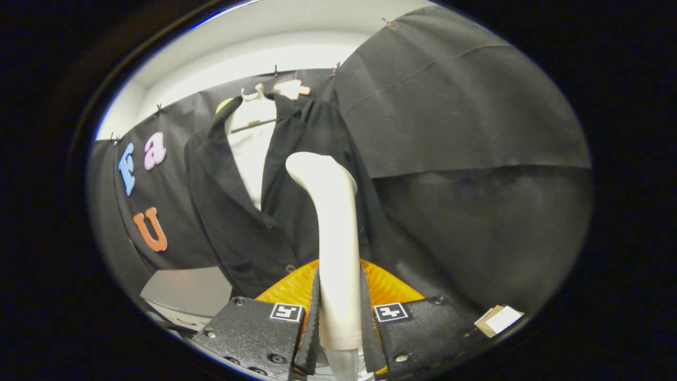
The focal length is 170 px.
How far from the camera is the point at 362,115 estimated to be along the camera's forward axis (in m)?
0.696

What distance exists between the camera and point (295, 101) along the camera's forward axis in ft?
1.092

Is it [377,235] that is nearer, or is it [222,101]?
[377,235]

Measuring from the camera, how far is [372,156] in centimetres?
72.1

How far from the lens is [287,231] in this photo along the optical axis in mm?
317

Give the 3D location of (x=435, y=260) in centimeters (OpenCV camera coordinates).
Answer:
(39.5, 32.8, 60.2)

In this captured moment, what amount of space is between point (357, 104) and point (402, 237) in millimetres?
753

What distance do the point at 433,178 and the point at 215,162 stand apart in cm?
58.7

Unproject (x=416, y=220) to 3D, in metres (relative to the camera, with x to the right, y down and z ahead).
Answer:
(0.286, 0.122, 0.617)

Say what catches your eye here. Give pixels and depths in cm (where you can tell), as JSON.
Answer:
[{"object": "white hanger", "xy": [258, 95]}, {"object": "matte black jacket", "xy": [254, 211], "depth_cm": 27.8}, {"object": "smooth white plastic garment steamer", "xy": [332, 233], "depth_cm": 12.3}]

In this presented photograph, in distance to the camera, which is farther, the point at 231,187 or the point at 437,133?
the point at 437,133

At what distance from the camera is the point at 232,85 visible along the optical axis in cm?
60.5

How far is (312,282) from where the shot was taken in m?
0.100

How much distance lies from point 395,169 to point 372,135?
0.663ft

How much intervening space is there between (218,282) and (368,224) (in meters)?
0.505

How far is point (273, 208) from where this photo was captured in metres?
0.312

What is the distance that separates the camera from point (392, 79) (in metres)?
0.463

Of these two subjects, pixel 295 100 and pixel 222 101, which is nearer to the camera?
pixel 295 100
